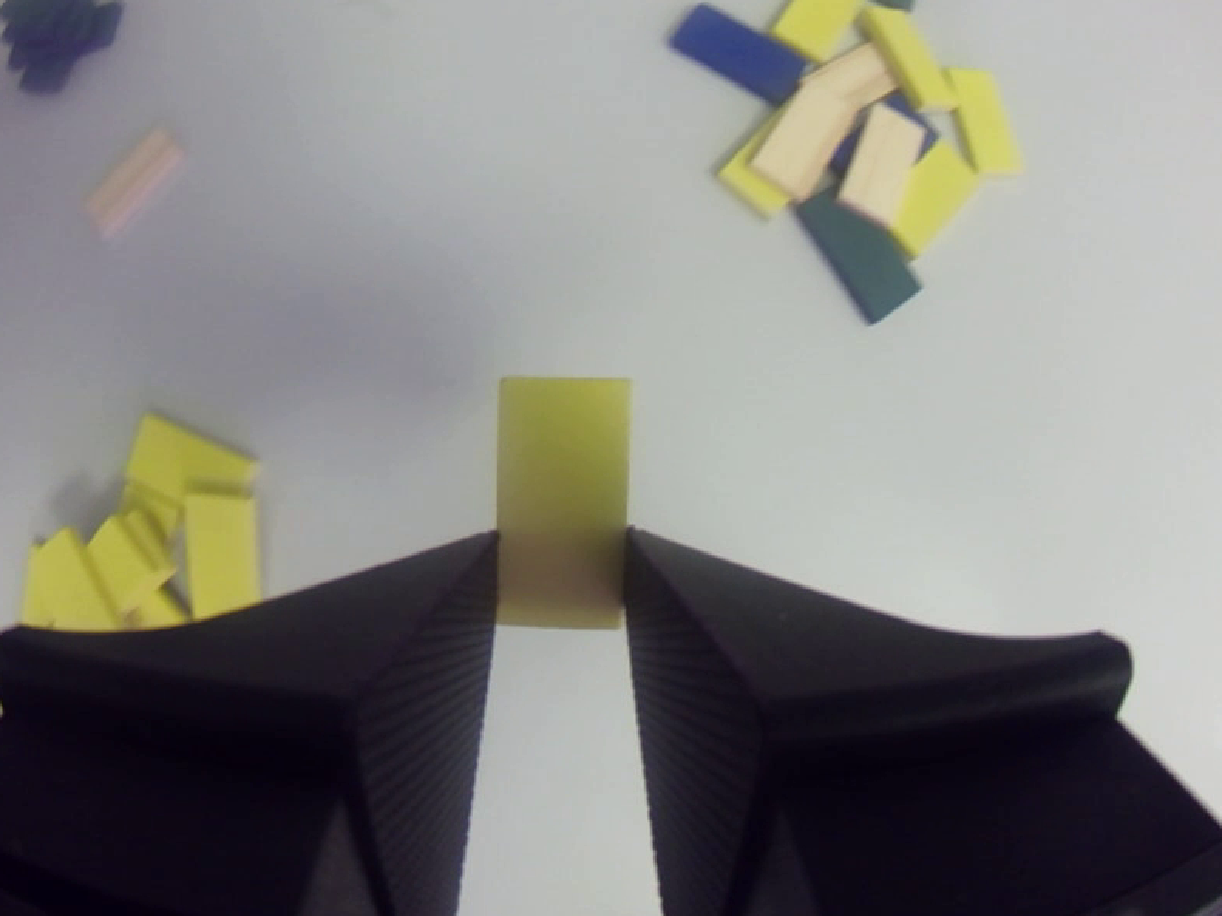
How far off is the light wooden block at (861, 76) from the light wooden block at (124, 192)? 0.251 m
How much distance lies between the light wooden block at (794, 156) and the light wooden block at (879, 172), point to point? 0.028 m
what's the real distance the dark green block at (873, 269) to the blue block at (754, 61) 0.077 m
